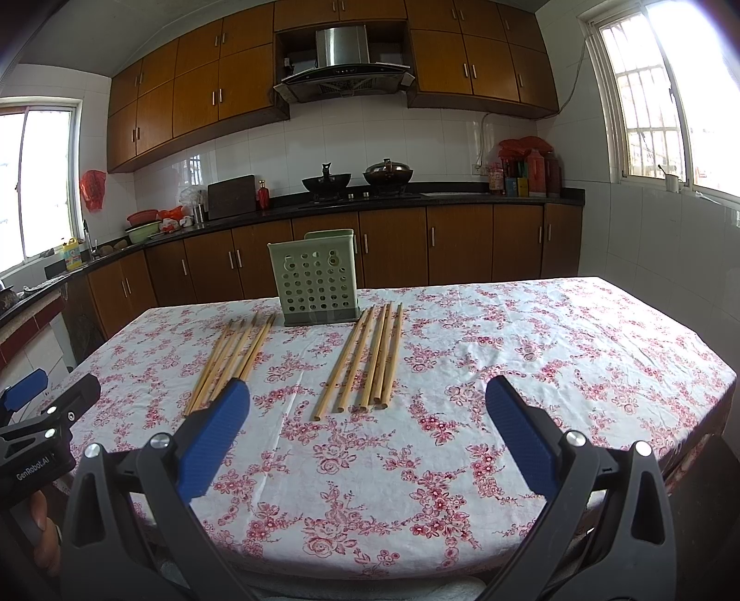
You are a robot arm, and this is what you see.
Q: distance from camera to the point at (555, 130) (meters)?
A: 1.526
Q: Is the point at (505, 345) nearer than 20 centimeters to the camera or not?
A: No
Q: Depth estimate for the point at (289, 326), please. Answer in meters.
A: 0.461
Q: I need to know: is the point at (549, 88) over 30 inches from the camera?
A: Yes
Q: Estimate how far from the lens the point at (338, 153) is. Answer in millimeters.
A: 1857
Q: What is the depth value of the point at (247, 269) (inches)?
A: 62.2
